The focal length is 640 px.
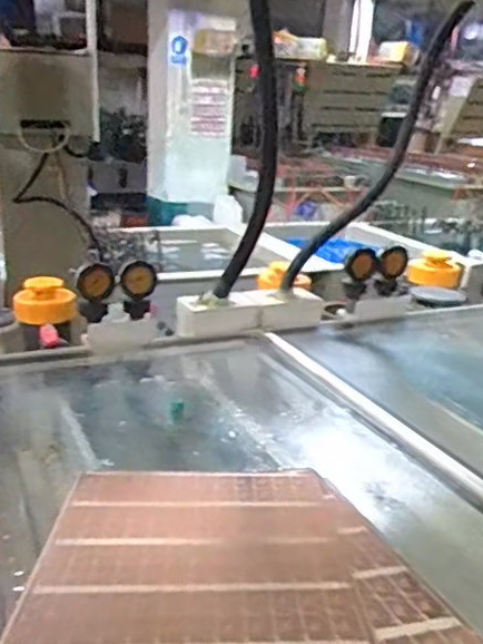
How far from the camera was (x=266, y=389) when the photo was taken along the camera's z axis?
137.1cm

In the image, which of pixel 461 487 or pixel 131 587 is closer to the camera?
pixel 131 587

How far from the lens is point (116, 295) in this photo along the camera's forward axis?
4.301 ft

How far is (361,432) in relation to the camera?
994 mm

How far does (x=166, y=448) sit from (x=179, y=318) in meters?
0.42

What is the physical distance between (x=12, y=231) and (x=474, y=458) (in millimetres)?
1831

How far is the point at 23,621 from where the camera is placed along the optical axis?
513mm

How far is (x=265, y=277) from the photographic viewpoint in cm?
179.1

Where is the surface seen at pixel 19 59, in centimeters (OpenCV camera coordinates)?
(-63.7, -74.5, 188.2)

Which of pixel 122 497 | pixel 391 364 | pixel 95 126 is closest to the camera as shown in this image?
pixel 122 497

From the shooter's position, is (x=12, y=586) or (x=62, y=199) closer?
(x=12, y=586)

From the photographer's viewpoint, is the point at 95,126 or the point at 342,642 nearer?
the point at 342,642

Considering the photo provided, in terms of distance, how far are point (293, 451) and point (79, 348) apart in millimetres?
526

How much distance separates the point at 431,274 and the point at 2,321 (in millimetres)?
1242

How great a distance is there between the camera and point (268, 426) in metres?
1.00

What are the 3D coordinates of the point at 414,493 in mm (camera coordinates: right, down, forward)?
(228, 227, 848)

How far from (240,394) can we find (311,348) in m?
0.18

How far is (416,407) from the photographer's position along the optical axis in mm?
1165

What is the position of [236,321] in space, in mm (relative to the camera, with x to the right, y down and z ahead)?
(-12, 1, 1396)

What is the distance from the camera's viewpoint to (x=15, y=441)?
1.10 meters

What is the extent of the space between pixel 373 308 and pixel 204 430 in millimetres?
680

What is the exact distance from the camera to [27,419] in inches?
43.23

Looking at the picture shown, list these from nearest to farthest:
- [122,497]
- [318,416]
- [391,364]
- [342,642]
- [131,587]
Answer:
[342,642] → [131,587] → [122,497] → [318,416] → [391,364]
